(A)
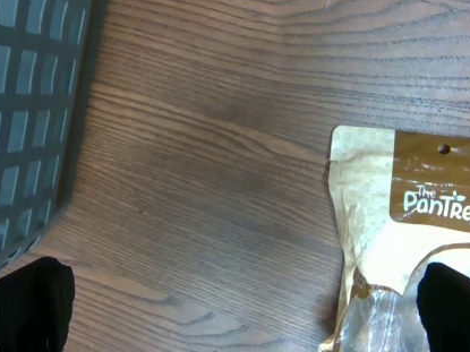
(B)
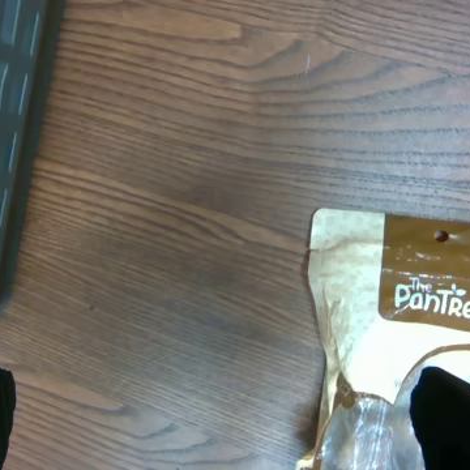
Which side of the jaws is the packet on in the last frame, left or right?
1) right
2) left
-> 1
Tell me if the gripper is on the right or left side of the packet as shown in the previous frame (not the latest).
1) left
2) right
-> 1
